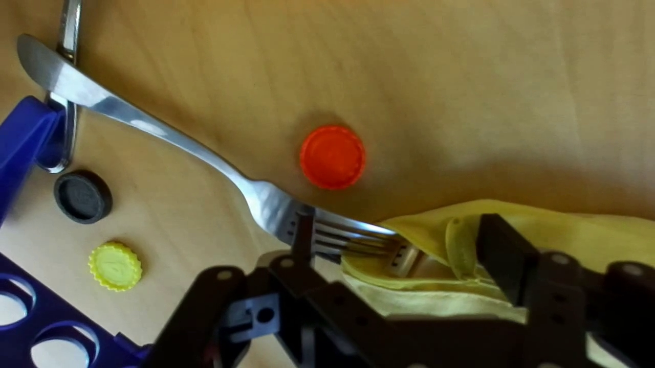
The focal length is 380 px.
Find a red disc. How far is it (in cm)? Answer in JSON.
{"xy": [332, 157], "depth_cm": 18.0}
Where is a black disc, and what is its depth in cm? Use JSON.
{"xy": [83, 197], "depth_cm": 21.5}
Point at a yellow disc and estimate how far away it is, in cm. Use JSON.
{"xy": [115, 266], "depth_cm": 22.8}
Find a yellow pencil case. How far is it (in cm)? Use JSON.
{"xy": [552, 233], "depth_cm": 15.8}
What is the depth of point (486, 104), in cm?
16.4
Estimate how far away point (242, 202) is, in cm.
20.3
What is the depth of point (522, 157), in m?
0.169
